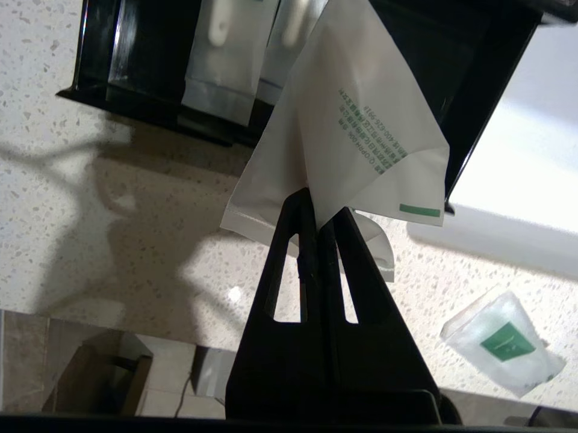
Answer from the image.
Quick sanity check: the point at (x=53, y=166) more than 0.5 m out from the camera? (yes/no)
no
